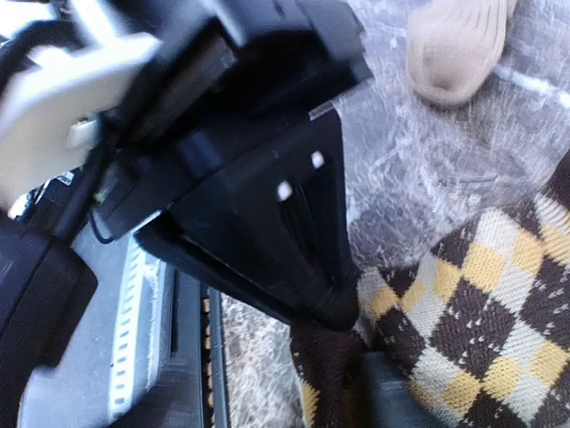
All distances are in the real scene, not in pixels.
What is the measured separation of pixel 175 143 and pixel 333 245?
0.212 feet

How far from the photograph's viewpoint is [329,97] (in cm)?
8.3

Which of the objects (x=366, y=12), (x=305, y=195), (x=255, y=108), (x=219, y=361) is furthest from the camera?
(x=366, y=12)

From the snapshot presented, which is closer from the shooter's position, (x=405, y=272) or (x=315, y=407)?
(x=315, y=407)

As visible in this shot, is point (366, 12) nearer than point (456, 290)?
No

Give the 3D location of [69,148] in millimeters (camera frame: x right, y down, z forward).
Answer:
(-47, -15, 58)

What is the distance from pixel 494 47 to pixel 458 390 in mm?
140

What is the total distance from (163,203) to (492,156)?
12.9 centimetres

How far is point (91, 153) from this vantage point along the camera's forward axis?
6.3 cm

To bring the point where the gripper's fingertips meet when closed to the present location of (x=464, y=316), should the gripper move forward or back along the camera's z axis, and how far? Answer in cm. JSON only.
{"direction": "back", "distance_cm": 1.9}

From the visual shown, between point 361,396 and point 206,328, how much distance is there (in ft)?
0.374

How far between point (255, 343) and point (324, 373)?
0.059 m

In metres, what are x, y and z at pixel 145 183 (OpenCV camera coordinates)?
(-0.031, -0.007, 0.067)

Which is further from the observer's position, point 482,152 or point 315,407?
point 482,152

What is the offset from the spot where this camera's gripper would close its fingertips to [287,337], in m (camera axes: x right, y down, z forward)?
(0.004, 0.003, 0.036)

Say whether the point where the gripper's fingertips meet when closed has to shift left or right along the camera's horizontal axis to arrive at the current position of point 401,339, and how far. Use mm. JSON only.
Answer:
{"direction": "right", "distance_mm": 40}

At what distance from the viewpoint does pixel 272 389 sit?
0.392ft

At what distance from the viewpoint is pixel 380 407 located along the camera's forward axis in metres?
0.066

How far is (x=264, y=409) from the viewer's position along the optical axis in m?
0.116

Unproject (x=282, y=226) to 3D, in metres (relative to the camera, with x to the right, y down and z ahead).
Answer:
(0.001, 0.003, 0.070)

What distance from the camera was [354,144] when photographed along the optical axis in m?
0.165

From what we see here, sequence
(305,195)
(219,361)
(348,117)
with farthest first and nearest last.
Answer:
1. (348,117)
2. (219,361)
3. (305,195)

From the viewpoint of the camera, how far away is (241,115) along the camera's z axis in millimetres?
63

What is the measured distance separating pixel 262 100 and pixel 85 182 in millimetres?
43

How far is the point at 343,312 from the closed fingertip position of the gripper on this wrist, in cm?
3.0

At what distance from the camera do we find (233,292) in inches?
3.59

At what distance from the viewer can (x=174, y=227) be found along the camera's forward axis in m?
0.082
